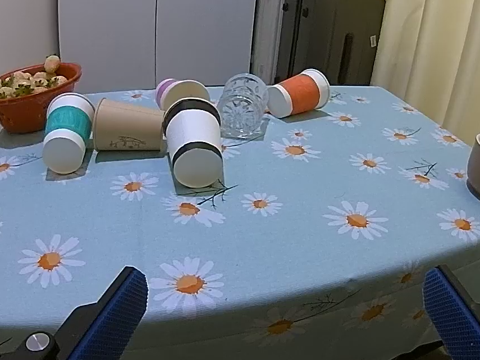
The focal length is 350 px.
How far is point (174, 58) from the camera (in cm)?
163.7
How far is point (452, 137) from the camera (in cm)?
59.7
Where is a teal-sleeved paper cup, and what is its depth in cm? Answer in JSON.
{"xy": [68, 121], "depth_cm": 35.5}
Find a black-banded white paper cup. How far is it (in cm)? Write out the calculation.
Pixel: (190, 126)
Endpoints: (166, 144), (221, 140)
Size in pixels = sqrt((221 - 166)**2 + (144 - 140)**2) = 55 px
Physical size ~ 6.1 cm
Depth = focal length * physical size / size in pixels = 350 * 6.1 / 55 = 38.8 cm
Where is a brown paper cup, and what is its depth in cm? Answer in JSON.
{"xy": [122, 126], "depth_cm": 39.0}
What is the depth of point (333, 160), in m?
0.468
